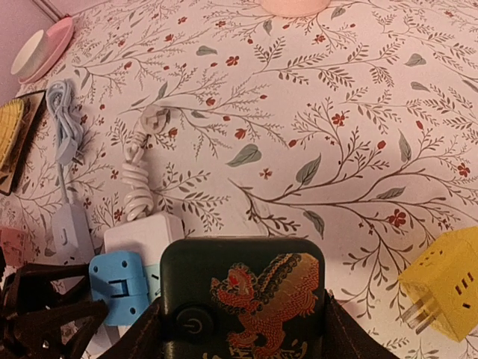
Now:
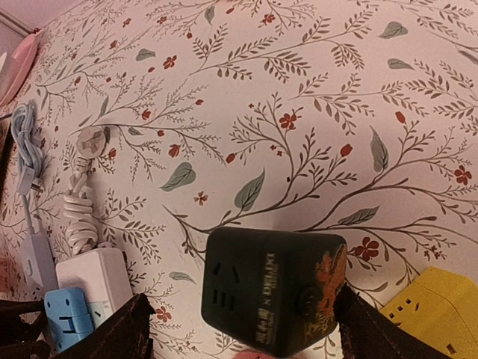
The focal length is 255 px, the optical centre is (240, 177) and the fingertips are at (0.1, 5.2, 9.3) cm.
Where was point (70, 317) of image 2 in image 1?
[124, 280]
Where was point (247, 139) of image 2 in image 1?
[306, 130]
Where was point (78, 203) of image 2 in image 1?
[138, 171]
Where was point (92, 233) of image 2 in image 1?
[150, 201]
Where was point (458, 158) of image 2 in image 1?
[460, 158]
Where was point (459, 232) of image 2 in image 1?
[462, 210]
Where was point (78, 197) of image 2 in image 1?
[137, 166]
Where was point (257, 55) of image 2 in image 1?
[312, 66]
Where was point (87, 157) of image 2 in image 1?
[147, 132]
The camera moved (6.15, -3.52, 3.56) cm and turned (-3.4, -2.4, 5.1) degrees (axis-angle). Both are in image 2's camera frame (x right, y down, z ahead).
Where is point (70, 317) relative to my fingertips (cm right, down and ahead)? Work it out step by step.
Match in image 1: (124, 280)
Lens distortion: too large to triangulate
Depth ≈ 15.8 cm
Right of the camera ≈ -14.2 cm
Down from the camera ≈ 11.7 cm
From the fingertips = (right, down, depth) − fingertips = (-14.2, 11.7, 15.8) − (0.1, 5.2, 9.3) = (-14.3, 6.5, 6.5) cm
Between the fingers? no
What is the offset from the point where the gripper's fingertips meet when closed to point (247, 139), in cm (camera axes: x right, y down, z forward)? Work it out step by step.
Match in image 1: (306, 130)
Lens distortion: small
With the camera's turn undone = (306, 130) rotated by (3.4, 2.4, -5.1) degrees = (313, 107)
Shift in x = 313 − 247 = 66 px
Pixels from centre = 313 − 240 = 73 px
Depth = (focal length × move right − pixels from centre × move ahead) ÷ shift = (255 × 6.15 − 73 × 3.56) ÷ 66 = (1568.25 − 259.88) ÷ 66 = 1308.37 ÷ 66 = 19.8 cm
Right of the camera = (x − centre x) × depth ÷ focal length = (247 − 240) × 19.8 ÷ 255 = 0.5 cm
Down from the camera = (y − centre y) × depth ÷ focal length = (139 − 177) × 19.8 ÷ 255 = -3.0 cm
From the fingertips = (right, down, depth) − fingertips = (0.5, -3.0, 19.8) − (0.1, 5.2, 9.3) = (0.4, -8.2, 10.5) cm
Between the fingers? no
